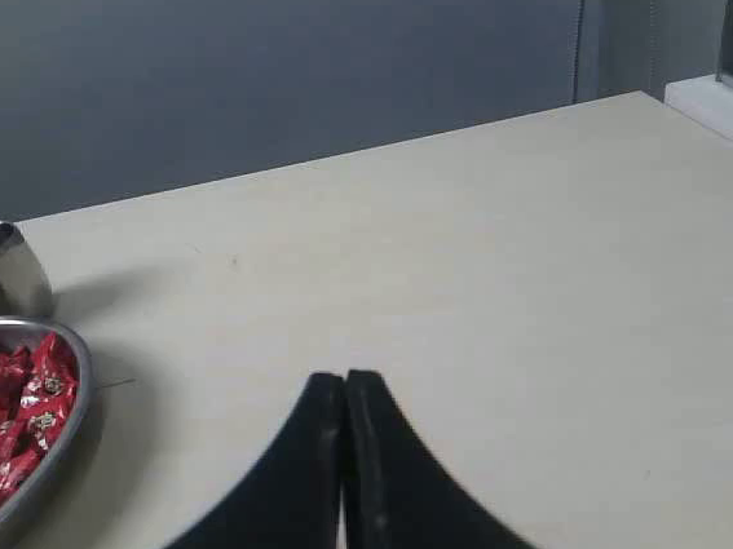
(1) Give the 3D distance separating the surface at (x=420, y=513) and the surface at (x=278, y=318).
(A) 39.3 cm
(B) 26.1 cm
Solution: (A) 39.3 cm
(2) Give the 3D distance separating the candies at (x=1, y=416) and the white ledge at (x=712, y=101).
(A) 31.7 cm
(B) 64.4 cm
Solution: (B) 64.4 cm
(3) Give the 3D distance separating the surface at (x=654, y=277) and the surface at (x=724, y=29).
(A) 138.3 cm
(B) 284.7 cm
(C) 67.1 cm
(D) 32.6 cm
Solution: (D) 32.6 cm
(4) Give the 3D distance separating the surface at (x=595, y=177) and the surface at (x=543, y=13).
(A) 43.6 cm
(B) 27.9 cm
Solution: (A) 43.6 cm
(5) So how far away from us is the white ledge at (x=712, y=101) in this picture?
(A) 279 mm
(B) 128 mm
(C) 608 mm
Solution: (C) 608 mm
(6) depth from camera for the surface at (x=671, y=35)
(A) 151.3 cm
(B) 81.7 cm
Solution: (B) 81.7 cm
